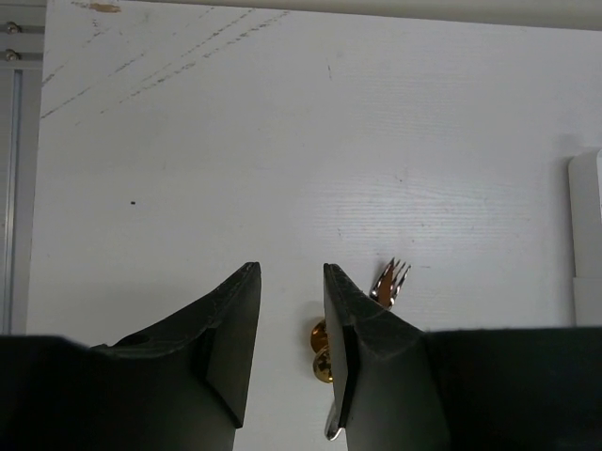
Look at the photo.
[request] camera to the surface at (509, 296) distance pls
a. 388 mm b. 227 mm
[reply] a
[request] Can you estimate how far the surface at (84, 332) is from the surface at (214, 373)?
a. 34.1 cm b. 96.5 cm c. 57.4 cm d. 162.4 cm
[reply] a
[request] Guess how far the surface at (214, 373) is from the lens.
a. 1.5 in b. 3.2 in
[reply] b
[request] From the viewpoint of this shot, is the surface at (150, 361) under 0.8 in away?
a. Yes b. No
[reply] b
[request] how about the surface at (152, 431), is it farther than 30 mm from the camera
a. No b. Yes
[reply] b
